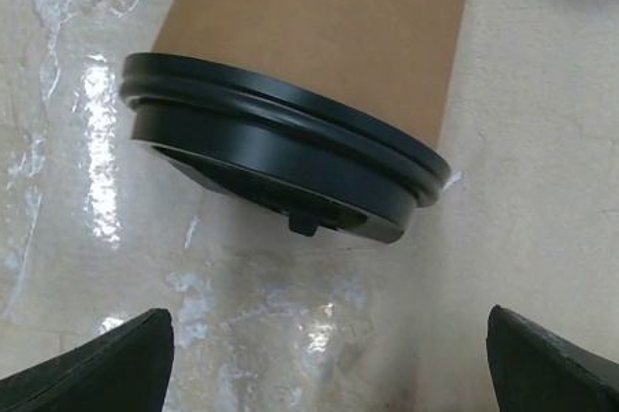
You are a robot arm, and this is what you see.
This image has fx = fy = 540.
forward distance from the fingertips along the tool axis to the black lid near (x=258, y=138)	1.4 centimeters
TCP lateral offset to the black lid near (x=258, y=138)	1.5 centimeters to the left
